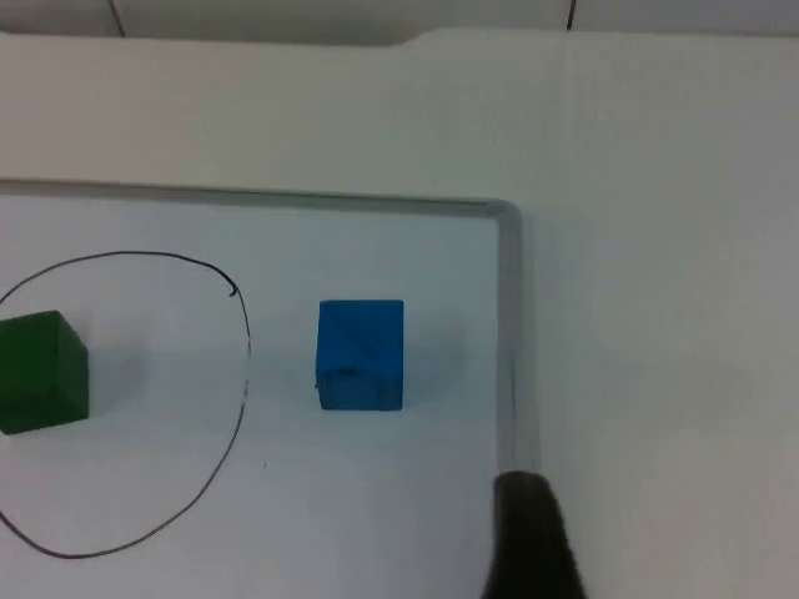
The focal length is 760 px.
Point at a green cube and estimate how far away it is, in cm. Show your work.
Position in the image: (44, 373)
Edges: (44, 311), (44, 427)
Size in pixels = 427 − 311 = 116 px
True size ≈ 6.8 cm
Depth = focal length × true size ÷ size in pixels = 760 × 6.8 ÷ 116 = 44.6 cm
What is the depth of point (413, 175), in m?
0.563
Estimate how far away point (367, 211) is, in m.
0.539
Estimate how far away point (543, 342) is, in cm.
48.2
